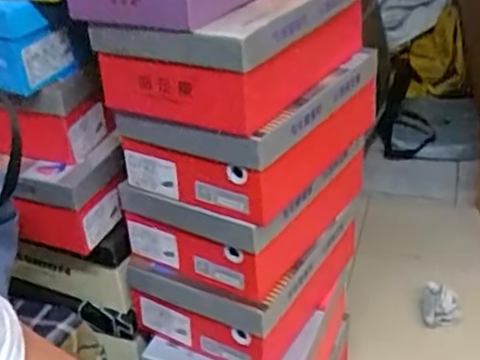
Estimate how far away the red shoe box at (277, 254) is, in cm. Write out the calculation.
Edges: (130, 247), (360, 188)
Real span ≈ 32.2 cm
Apparent span = √((360 - 130)² + (247 - 188)²) = 237 px
Focal length ≈ 670 px
Distance = focal length × real span / apparent span = 670 × 32.2 / 237 = 91.0 cm
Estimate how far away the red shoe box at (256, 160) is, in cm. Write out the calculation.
Edges: (126, 179), (374, 113)
Real span ≈ 32.6 cm
Apparent span = √((374 - 126)² + (179 - 113)²) = 257 px
Distance = focal length × real span / apparent span = 670 × 32.6 / 257 = 85.0 cm
